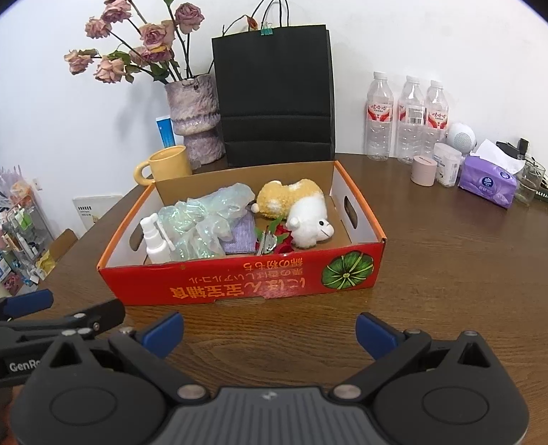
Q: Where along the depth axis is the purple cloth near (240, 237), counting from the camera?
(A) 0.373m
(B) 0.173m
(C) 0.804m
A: A
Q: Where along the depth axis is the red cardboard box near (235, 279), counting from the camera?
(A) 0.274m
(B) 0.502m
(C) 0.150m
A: A
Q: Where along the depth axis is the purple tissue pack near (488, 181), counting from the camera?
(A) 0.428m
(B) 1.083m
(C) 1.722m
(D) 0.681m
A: A
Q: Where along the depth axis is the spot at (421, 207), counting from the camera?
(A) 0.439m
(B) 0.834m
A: A
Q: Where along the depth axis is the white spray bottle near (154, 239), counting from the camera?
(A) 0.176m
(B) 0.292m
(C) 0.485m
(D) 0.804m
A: B
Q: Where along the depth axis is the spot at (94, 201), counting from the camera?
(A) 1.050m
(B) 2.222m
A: A
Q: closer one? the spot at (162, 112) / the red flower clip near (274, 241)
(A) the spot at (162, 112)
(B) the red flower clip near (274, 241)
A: B
